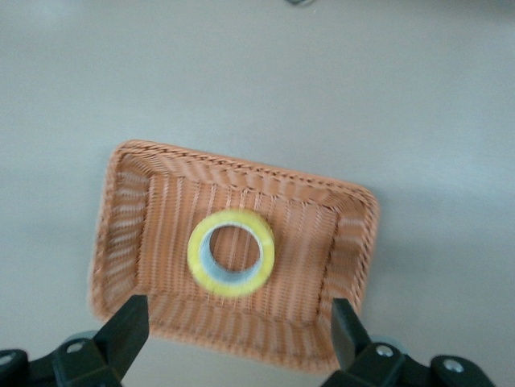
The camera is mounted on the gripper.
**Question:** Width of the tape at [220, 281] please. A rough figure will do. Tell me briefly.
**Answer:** Probably around 11 cm.

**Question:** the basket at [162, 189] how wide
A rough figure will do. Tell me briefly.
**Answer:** Roughly 24 cm.

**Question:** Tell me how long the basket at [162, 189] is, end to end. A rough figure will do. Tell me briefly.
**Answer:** Around 35 cm, longest side.

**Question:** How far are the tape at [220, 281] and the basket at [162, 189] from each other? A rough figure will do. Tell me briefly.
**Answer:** Around 16 cm, point to point.

